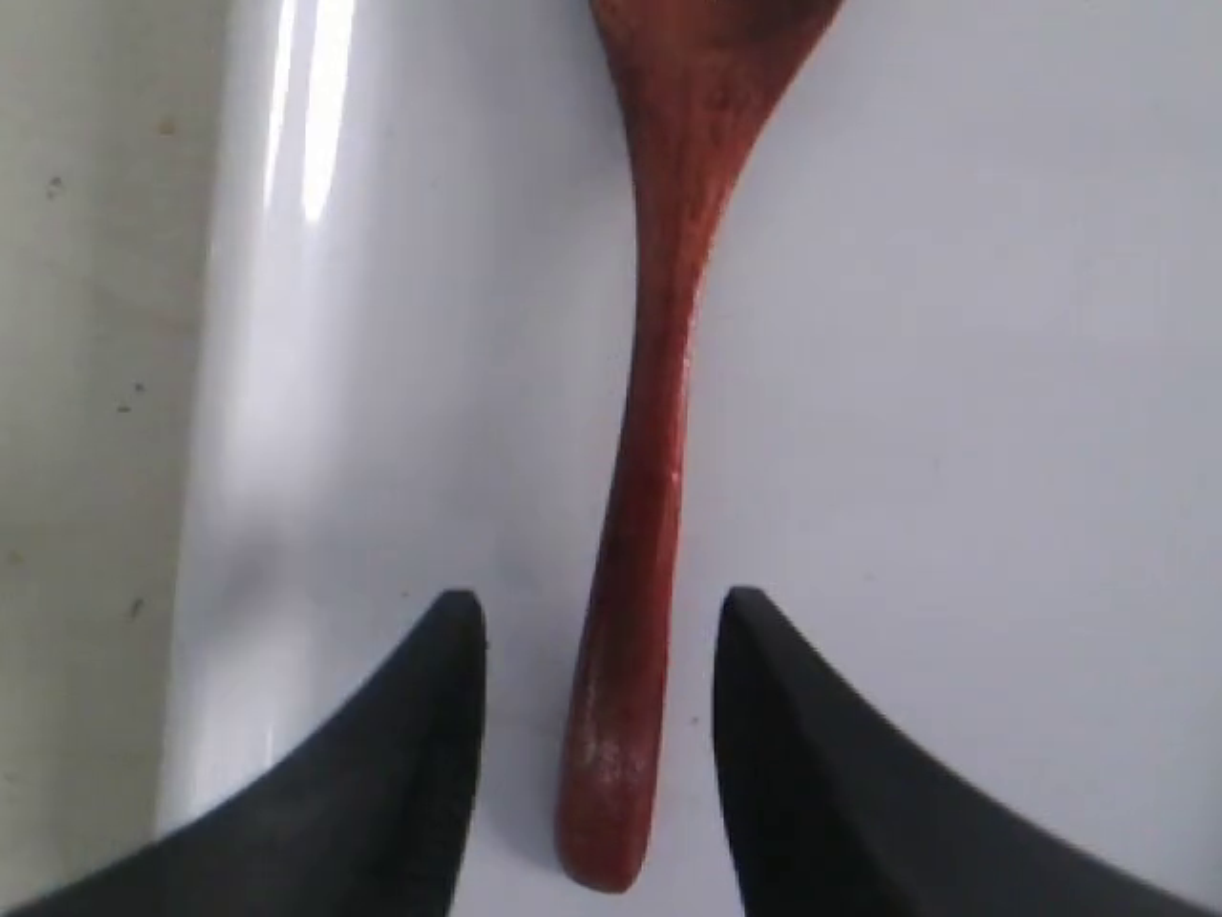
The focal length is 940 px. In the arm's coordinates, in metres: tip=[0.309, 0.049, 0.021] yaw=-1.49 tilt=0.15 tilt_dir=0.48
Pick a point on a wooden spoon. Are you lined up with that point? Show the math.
Wooden spoon: pixel (701, 67)
Spot straight below the gripper: (610, 605)
Offset right in the picture ≈ 0.010 m
Offset up in the picture ≈ 0.075 m
Picture right, in the arm's axes = (cos(yaw), sin(yaw)) = (cos(-1.49), sin(-1.49)) = (0.081, -0.997)
Picture up, in the arm's axes = (-sin(yaw), cos(yaw)) = (0.997, 0.081)
Move = offset right * picture right + offset up * picture up = 0.010 * (0.081, -0.997) + 0.075 * (0.997, 0.081) = (0.076, -0.004) m
New position = tip + move = (0.309, 0.049) + (0.076, -0.004) = (0.385, 0.045) m
Distance to move = sqrt(0.076^2 + (-0.004)^2) = 0.076 m
Lined up (within 0.02 m)? 0.076 >= 0.02, so no
